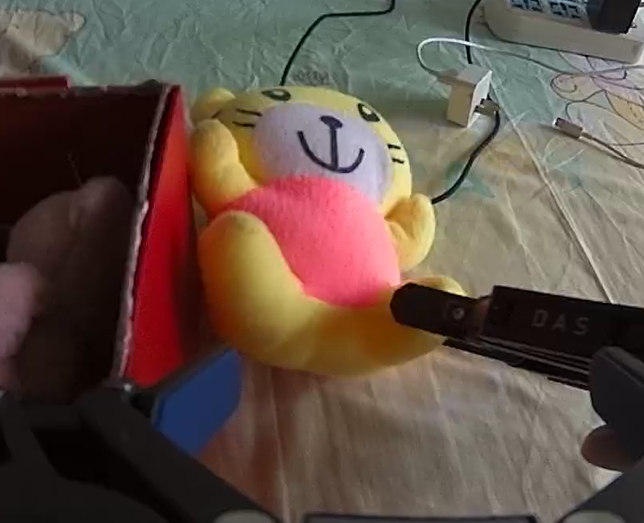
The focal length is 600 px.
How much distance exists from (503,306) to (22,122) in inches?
8.45

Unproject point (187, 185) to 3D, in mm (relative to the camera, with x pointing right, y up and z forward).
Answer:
(-62, 33, 266)

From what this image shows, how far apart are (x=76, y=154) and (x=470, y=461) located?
0.761ft

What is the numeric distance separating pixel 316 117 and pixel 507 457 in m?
0.195

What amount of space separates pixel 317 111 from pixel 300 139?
0.075ft

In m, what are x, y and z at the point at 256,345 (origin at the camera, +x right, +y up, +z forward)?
(-0.028, -0.035, 0.246)

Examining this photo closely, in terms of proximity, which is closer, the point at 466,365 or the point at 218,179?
the point at 218,179

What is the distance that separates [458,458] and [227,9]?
438 millimetres

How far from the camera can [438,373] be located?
300 mm

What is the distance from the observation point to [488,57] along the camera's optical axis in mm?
491

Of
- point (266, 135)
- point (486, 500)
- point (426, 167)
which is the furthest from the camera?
point (426, 167)

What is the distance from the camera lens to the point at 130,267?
17.3cm

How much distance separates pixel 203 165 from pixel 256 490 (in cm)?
14.9

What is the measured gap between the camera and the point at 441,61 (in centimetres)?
47.8

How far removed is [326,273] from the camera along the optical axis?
0.848 feet

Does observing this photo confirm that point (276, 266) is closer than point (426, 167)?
Yes

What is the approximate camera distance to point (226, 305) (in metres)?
0.240

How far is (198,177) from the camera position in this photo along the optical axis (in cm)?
27.1

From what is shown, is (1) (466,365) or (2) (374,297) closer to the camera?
(2) (374,297)

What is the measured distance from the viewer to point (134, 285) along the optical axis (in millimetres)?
173

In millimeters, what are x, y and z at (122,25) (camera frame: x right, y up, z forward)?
(-189, 208, 494)

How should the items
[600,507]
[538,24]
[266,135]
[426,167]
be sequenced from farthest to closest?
1. [538,24]
2. [426,167]
3. [266,135]
4. [600,507]

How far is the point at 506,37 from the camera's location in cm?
51.1
